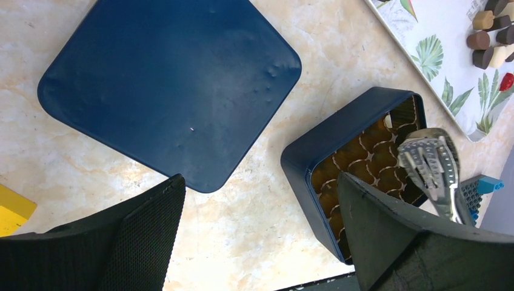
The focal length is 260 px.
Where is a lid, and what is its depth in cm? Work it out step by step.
Location: (170, 85)
Endpoints: (87, 14), (259, 134)
Size in pixels = √((259 - 87)² + (134 - 14)²) = 210 px
Real size ≈ 18.5 cm
Depth = focal length · real size / size in pixels = 260 · 18.5 / 210 = 22.9 cm
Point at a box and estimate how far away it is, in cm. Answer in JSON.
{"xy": [322, 157], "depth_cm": 27.9}
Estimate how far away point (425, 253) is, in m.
0.069
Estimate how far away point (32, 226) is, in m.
0.233
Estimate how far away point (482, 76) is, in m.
0.453
